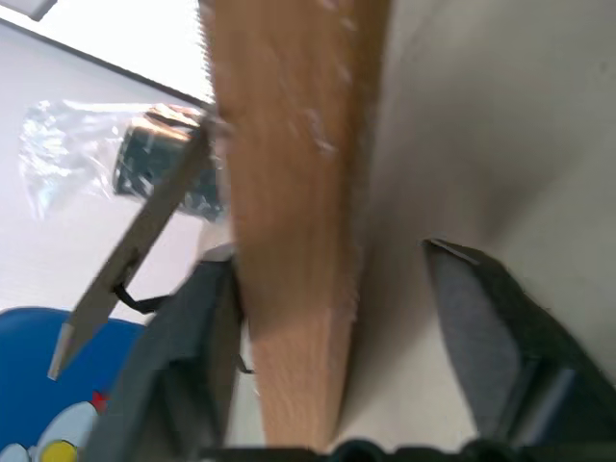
**i need the depth for the spot at pixel (474, 287)
(Unit: cm) Roughly is fine. Tell me briefly.**
From the viewpoint of this photo, the spot at pixel (474, 287) is 8 centimeters away.

**Camera distance of the spot at pixel (600, 329) in cm? Roughly is fine. Tell me briefly.**
The camera sees the spot at pixel (600, 329) at a depth of 7 centimeters.

**What distance is the spot at pixel (463, 269) from the camera at in cm? Roughly is fine. Tell me briefly.**
From the viewpoint of this photo, the spot at pixel (463, 269) is 8 centimeters away.

**The spot at pixel (164, 432) is how far from the camera in cm? Roughly is fine. Tell me briefly.**
From where the picture was taken, the spot at pixel (164, 432) is about 7 centimeters away.

**Looking at this photo, what's the depth of the spot at pixel (516, 312) in cm? Roughly is fine. Tell me briefly.**
The estimated depth of the spot at pixel (516, 312) from the camera is 7 centimeters.

